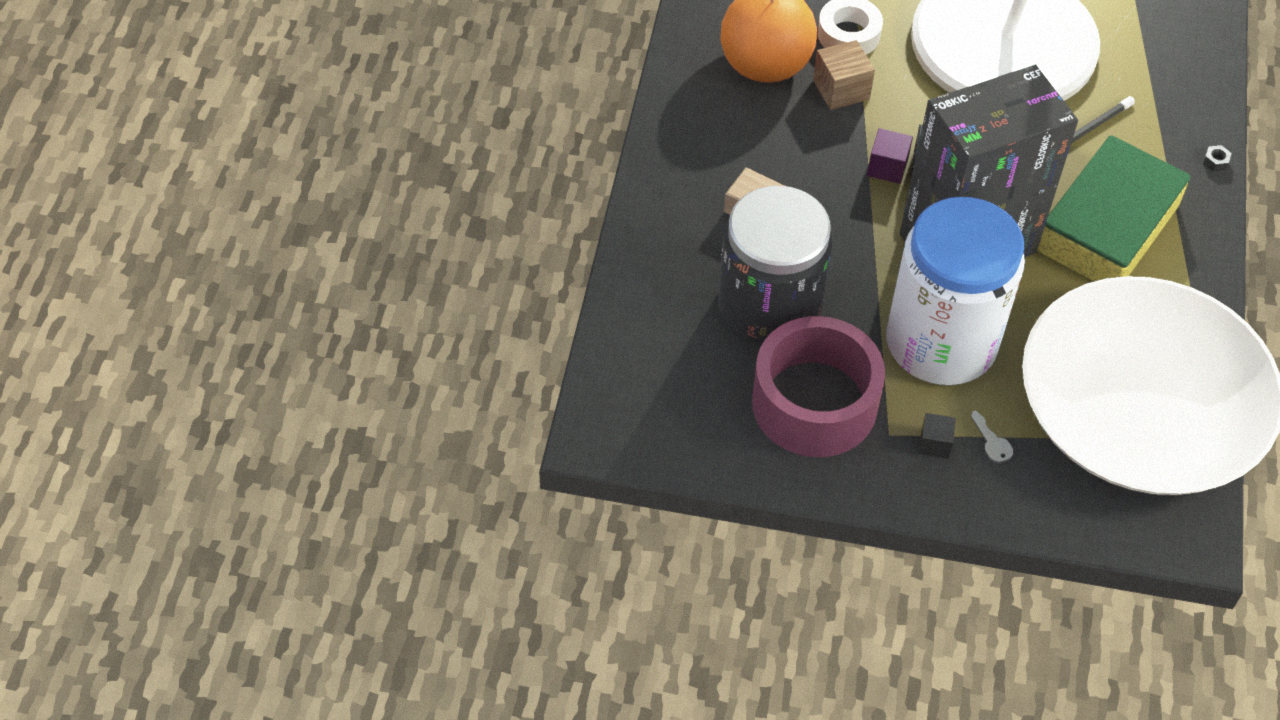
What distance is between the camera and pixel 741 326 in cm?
144.7

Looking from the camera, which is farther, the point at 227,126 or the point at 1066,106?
the point at 227,126

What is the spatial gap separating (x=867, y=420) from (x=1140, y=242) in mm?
278

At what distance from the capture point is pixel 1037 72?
140.3 centimetres

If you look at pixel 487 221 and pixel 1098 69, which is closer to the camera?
pixel 1098 69

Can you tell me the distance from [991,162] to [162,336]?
4.500 feet

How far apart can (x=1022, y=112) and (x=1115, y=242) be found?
0.158 m

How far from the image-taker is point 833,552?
2258mm

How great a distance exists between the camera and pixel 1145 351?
1454mm

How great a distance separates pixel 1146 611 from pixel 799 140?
0.932 meters

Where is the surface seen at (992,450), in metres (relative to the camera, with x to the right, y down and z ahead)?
(0.266, 0.068, 1.404)

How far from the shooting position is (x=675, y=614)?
2.208 metres

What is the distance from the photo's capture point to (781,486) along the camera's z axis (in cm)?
138.7

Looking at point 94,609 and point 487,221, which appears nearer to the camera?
point 94,609

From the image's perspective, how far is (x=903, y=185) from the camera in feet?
5.088

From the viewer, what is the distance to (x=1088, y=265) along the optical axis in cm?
148.7

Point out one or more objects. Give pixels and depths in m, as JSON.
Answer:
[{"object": "bowl", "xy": [1152, 385], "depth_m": 1.438}, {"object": "jar", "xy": [773, 260], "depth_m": 1.374}]

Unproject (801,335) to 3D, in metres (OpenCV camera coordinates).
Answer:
(0.123, -0.019, 1.416)
